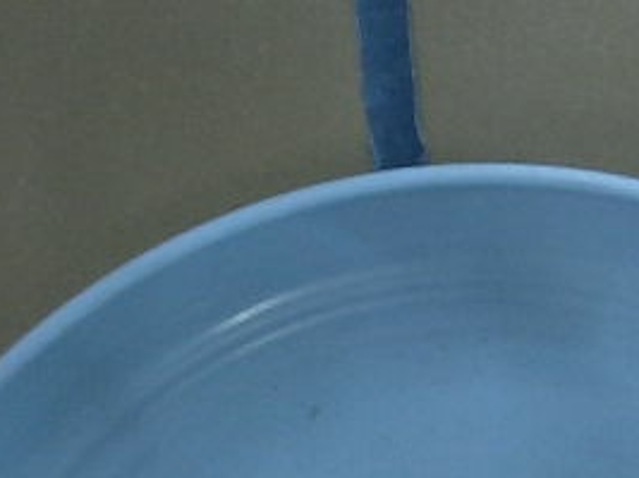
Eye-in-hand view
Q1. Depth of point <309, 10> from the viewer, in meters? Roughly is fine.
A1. 0.20 meters

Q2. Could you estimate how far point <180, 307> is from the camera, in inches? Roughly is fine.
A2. 7 inches

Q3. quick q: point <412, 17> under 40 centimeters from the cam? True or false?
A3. true

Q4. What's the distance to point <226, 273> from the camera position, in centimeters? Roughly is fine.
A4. 17 centimeters

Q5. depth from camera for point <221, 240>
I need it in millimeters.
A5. 168 millimeters

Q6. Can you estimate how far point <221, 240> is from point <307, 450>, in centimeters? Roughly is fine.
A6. 4 centimeters

